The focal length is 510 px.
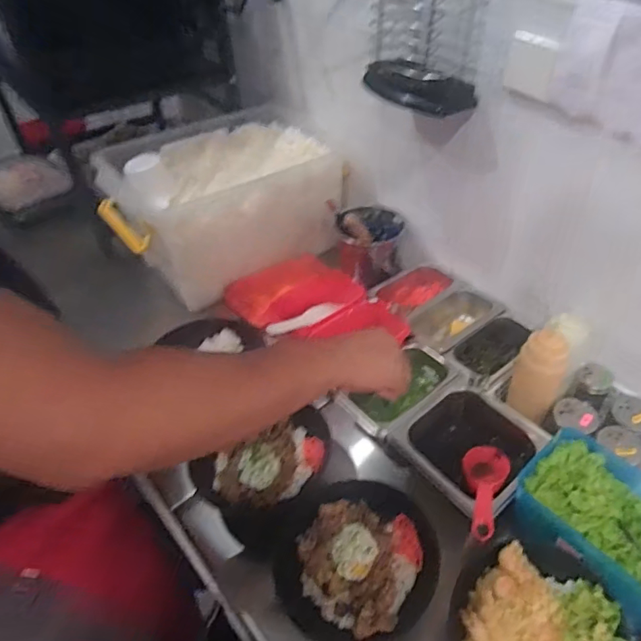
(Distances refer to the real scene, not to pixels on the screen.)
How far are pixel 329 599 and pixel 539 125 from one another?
2.150ft

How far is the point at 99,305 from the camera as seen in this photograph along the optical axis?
1168mm

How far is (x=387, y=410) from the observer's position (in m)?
0.771

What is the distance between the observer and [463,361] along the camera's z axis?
2.650ft

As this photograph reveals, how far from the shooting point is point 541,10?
1.935 ft

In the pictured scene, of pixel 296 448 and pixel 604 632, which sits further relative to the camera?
pixel 296 448

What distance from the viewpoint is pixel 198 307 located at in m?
1.008

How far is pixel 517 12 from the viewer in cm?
61.6

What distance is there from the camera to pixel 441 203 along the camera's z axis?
2.916 ft

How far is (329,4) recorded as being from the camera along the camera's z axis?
91.1 cm

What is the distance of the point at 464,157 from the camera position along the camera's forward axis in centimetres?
79.8

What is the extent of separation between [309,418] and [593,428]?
0.402 metres

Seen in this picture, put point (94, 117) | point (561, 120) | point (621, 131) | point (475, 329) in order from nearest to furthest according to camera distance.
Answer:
point (621, 131), point (561, 120), point (475, 329), point (94, 117)

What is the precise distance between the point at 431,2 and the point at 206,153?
1.809 feet

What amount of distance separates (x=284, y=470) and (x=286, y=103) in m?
0.790

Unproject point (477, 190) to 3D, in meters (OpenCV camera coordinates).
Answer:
(0.264, -0.216, 0.813)

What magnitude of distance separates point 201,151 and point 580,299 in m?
0.783

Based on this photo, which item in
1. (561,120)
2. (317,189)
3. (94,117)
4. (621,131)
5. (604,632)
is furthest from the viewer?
(94,117)

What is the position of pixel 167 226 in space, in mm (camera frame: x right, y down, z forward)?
(-248, -159, 912)

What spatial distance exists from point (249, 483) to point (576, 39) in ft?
2.238

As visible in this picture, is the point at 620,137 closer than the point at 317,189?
Yes

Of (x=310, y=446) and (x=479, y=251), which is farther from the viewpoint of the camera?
(x=479, y=251)

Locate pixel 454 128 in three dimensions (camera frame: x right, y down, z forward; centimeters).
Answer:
(21.4, -30.1, 77.6)
